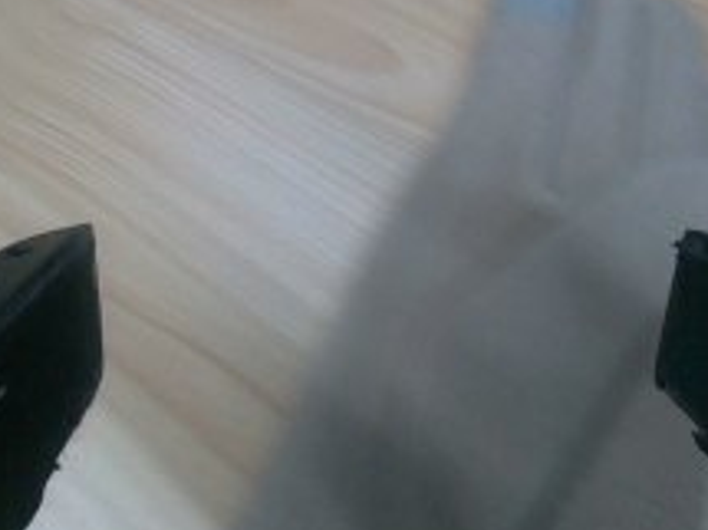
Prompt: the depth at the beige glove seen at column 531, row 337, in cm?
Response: ~15.6cm

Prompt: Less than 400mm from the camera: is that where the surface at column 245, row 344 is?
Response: yes

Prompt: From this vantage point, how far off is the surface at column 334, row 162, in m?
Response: ~0.190m

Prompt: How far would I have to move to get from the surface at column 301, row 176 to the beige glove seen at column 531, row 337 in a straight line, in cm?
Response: ~7.2cm

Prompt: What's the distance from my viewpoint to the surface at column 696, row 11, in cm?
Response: ~21.0cm

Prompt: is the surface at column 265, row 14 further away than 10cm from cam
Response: yes

